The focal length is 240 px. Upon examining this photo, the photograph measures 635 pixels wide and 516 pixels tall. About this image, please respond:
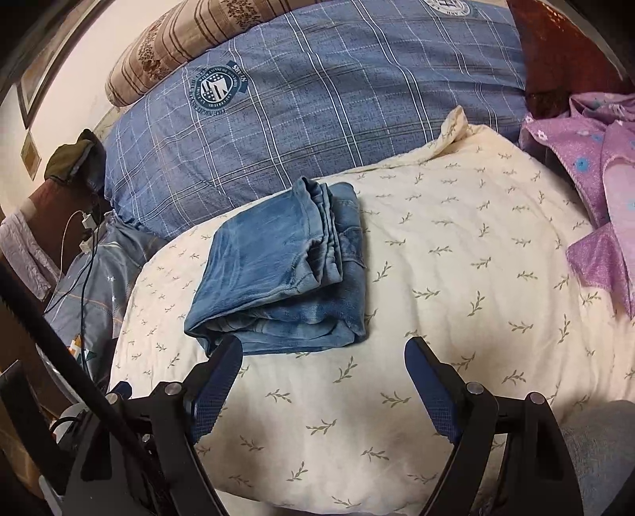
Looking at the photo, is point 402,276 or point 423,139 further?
point 423,139

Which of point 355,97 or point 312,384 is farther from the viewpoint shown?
point 355,97

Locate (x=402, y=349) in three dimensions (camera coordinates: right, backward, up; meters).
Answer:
(0.066, -0.183, -0.064)

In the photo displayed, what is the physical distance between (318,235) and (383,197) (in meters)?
0.169

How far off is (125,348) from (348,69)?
647 millimetres

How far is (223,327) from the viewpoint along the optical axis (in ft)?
0.732

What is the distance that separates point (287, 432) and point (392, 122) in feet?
1.623

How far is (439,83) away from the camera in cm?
31.3

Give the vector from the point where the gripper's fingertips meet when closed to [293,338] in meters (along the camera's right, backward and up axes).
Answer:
(-0.025, -0.083, -0.024)

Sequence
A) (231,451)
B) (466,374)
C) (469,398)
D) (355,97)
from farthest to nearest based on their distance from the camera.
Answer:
(355,97) > (231,451) > (466,374) > (469,398)

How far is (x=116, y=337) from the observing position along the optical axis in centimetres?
35.5

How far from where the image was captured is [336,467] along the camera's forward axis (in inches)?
5.55

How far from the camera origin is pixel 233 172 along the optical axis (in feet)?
1.566

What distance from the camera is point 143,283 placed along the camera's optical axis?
0.436m

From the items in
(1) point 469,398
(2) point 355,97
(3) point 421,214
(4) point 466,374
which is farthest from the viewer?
(2) point 355,97

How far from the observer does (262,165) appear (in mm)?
466

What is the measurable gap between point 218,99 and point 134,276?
46.1 centimetres

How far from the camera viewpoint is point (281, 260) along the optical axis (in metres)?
0.209

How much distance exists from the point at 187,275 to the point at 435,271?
38.0cm

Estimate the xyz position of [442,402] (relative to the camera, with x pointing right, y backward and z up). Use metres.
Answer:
(0.044, -0.070, -0.047)

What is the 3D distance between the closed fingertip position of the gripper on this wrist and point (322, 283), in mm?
53

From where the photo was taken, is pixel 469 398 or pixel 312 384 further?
pixel 312 384

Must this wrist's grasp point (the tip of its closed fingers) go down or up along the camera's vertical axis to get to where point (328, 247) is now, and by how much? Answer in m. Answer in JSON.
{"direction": "up", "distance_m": 0.057}

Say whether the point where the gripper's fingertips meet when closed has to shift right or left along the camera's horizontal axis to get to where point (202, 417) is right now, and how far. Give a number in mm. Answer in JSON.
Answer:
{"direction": "left", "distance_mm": 42}

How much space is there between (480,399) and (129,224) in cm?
81.4

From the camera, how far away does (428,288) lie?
211 millimetres

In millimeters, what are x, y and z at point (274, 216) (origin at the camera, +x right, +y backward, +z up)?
(-50, -260, 60)
